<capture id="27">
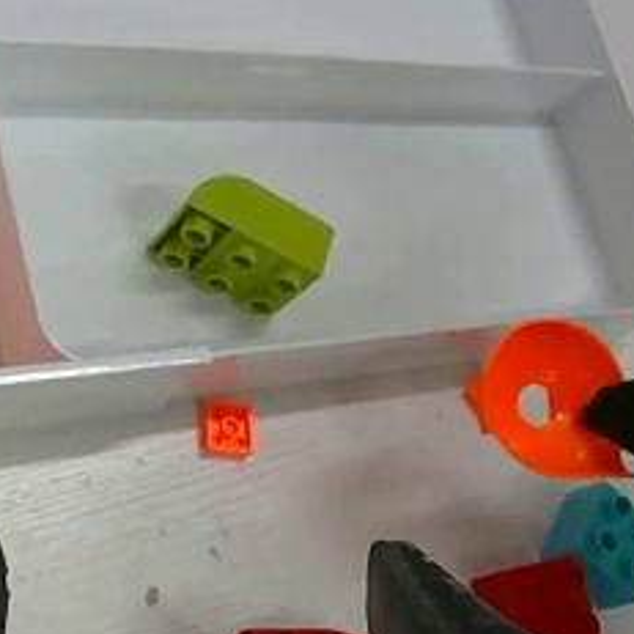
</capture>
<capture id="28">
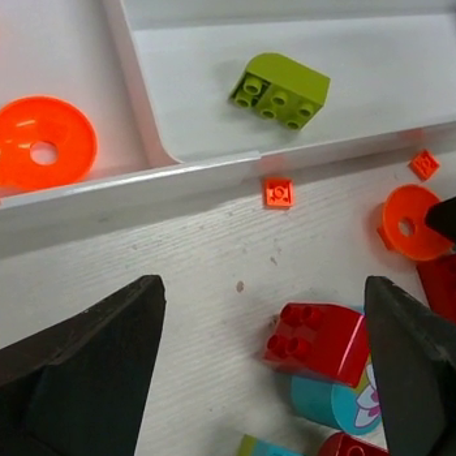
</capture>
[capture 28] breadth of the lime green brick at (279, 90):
4.6 centimetres
